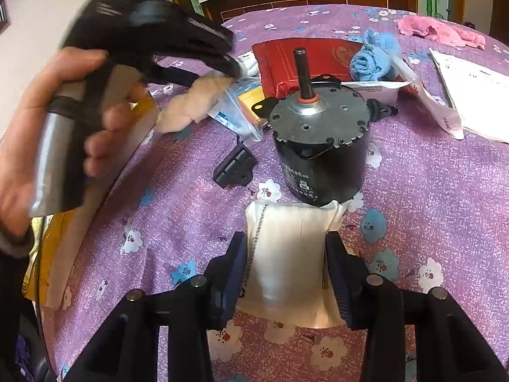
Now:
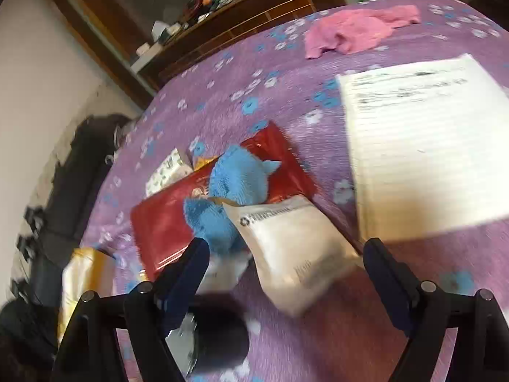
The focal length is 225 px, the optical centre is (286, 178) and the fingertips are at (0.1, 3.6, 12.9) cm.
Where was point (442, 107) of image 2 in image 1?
[496, 91]
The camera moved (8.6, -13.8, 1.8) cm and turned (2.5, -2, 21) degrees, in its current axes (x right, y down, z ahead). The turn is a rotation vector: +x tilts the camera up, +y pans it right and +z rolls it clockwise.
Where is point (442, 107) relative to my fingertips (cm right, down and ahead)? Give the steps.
Match in image 1: (496, 91)
Lens distortion: too large to triangulate
Depth ~ 16.1 cm
Right of the camera ~ 14.3 cm
Down from the camera ~ -6.5 cm
From the fingertips = (right, down, depth) - fingertips = (14.3, -6.5, 16.1) - (0.1, 3.6, 12.9) = (14.2, -10.1, 3.2) cm
Is that point where the fingertips would close? no
